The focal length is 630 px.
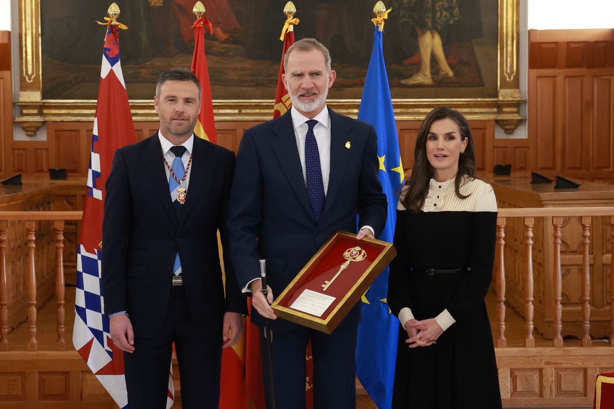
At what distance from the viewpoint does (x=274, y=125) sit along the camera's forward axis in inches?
99.4

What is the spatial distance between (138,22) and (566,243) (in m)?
6.43

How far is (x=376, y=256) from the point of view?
2.26 meters

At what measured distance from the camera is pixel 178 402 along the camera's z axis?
4352 millimetres

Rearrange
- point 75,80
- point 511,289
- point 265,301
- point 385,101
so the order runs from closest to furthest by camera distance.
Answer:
1. point 265,301
2. point 385,101
3. point 511,289
4. point 75,80

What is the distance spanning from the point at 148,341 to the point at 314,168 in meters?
0.97

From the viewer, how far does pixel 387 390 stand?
3.78 meters

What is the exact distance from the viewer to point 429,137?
2625 millimetres

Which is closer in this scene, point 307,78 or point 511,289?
point 307,78

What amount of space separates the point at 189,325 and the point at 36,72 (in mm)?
7412

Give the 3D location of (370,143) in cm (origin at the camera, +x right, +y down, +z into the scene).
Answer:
(26, -25, 259)

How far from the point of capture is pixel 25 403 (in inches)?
175

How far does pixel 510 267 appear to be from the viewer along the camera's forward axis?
21.6ft

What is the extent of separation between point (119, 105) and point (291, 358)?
215 centimetres

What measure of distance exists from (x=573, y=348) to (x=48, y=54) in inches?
302

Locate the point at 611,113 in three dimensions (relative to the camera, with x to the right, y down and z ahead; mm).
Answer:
(4351, -1299, 8961)

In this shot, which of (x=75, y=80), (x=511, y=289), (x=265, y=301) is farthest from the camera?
(x=75, y=80)

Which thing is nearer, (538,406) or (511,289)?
(538,406)

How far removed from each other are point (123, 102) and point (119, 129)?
0.17 meters

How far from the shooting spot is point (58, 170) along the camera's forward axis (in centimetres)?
815

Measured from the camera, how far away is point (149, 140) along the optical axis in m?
2.64

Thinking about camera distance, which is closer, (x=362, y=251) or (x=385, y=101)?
(x=362, y=251)

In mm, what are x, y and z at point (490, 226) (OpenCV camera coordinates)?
(727, 89, 2479)
